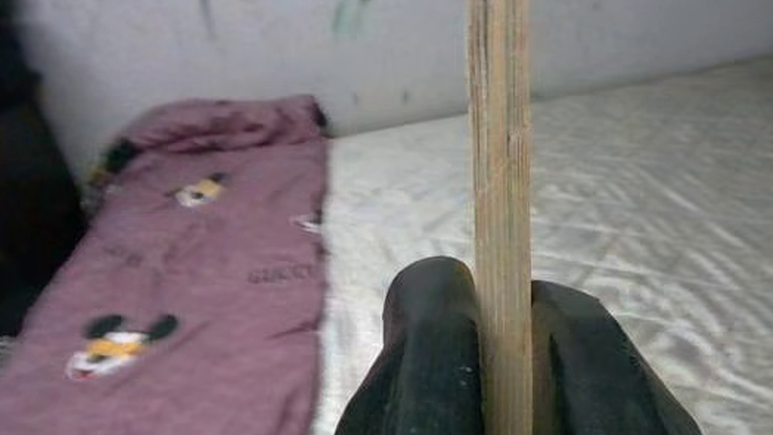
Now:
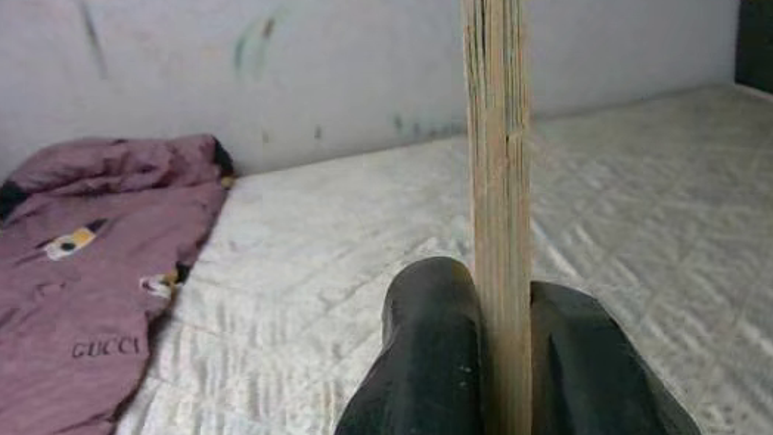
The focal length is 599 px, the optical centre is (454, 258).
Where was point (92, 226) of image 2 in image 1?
[213, 178]
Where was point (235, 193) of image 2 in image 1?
[336, 152]
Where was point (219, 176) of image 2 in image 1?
[319, 135]
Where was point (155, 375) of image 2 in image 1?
[332, 296]
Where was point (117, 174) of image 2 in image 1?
[223, 133]
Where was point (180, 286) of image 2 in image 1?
[322, 227]
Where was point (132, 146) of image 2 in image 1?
[236, 106]
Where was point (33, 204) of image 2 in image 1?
[145, 160]
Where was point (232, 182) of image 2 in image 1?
[329, 142]
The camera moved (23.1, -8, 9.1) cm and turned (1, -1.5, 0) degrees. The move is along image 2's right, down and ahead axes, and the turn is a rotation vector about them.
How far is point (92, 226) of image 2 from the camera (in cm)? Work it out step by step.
In image 1: (213, 178)
Lens distortion: small
With the camera's turn undone = (213, 178) rotated by (-1, 1.5, 0) degrees = (232, 189)
Parallax in x = 232 - 92 = 140 px
Pixels from centre = 232 - 454 = -222 px
Depth = (focal length * move right - pixels from centre * move ahead) / parallax = (599 * 23.1 - (-222) * 9.1) / 140 = (13836.9 - (-2020.2)) / 140 = 15857.1 / 140 = 113.3 cm
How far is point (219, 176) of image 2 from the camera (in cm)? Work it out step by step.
In image 1: (319, 135)
Lens distortion: small
With the camera's turn undone = (319, 135) rotated by (-1, 1.5, 0) degrees = (336, 147)
Parallax in x = 336 - 219 = 117 px
Pixels from centre = 336 - 454 = -118 px
Depth = (focal length * move right - pixels from centre * move ahead) / parallax = (599 * 23.1 - (-118) * 9.1) / 117 = (13836.9 - (-1073.8)) / 117 = 14910.7 / 117 = 127.4 cm
